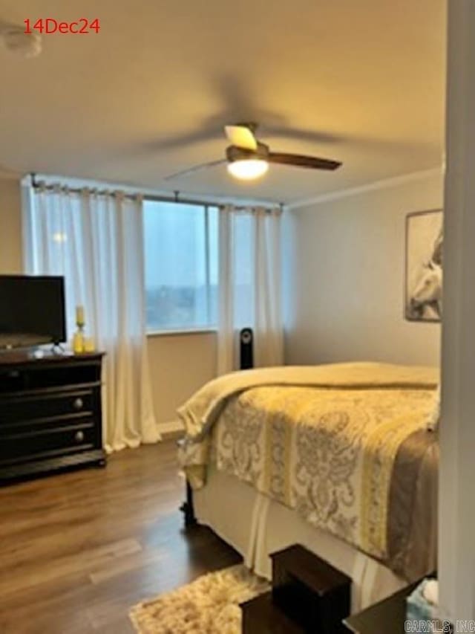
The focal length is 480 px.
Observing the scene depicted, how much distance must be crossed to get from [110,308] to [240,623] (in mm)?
2975

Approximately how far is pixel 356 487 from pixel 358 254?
10.5 ft

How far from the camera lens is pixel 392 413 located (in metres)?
2.03

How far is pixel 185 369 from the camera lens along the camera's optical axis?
16.5 feet

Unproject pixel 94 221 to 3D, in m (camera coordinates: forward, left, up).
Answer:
(4.30, 1.27, 0.84)

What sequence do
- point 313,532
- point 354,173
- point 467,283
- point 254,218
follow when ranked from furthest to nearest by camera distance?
point 254,218, point 354,173, point 313,532, point 467,283

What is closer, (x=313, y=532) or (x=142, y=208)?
(x=313, y=532)

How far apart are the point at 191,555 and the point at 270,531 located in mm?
545

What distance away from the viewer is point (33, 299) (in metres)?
3.83

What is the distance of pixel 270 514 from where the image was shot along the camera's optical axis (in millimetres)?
2307

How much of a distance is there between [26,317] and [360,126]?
281 cm

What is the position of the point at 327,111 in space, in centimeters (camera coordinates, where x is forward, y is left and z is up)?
(266, -49, 113)

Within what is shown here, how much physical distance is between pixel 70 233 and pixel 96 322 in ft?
2.63

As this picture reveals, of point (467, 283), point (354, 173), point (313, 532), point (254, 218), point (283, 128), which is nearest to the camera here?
point (467, 283)

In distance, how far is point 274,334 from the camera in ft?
17.7

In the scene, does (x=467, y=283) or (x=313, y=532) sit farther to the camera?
(x=313, y=532)

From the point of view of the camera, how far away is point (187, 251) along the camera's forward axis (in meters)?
5.07

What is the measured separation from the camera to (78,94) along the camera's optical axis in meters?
2.39

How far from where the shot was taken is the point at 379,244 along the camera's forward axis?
4.45 metres

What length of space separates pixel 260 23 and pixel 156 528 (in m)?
2.62

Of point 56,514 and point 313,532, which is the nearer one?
point 313,532

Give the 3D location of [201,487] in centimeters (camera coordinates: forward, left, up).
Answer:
(278, 21, -97)

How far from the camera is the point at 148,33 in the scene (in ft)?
6.05
